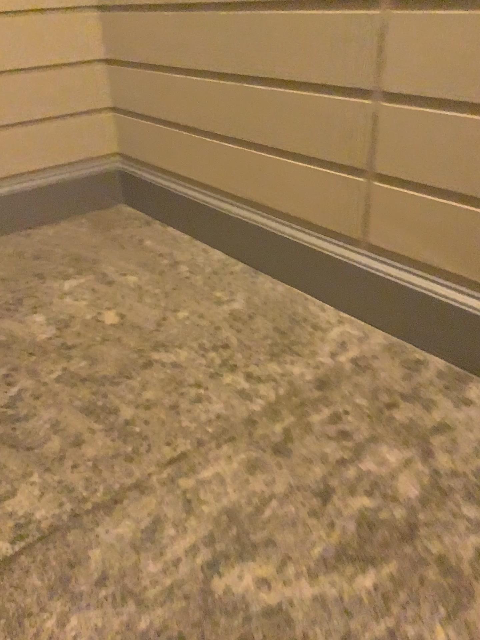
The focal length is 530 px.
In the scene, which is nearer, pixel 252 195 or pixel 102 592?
pixel 102 592

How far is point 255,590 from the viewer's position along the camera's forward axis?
1335 mm

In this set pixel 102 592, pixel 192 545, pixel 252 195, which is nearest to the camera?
pixel 102 592

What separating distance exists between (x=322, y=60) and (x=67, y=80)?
201cm

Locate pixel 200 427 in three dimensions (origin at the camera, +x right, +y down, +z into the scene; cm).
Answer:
(-13, 40, 185)

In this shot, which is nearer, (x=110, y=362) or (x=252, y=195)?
(x=110, y=362)

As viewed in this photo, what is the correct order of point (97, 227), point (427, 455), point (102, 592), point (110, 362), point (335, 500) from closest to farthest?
point (102, 592) → point (335, 500) → point (427, 455) → point (110, 362) → point (97, 227)

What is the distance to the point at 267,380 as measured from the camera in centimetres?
206

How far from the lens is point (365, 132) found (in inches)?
82.6

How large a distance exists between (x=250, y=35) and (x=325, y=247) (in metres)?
1.00

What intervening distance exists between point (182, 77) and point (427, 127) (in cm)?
152

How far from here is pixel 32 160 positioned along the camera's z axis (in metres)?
3.49

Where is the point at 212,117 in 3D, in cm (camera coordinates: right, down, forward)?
(-14, -103, 281)

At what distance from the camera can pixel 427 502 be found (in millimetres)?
1543

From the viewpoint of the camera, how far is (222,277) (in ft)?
9.18

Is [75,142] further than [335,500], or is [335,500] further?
[75,142]

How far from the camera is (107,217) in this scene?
3.63 metres

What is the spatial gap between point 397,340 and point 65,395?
1.36m

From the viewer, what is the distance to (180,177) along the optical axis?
3246 millimetres

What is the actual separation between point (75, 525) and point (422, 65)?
1.83 metres

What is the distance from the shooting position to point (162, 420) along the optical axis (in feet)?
6.20

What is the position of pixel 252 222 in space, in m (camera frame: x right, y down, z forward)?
(0.07, -0.47, 2.79)

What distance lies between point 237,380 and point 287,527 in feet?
2.24
